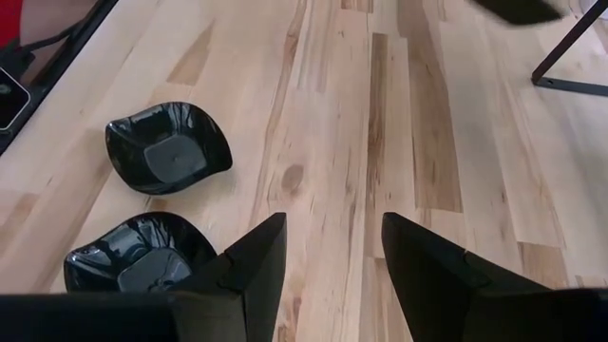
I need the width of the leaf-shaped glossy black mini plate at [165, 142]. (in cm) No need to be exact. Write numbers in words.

Nine centimetres.

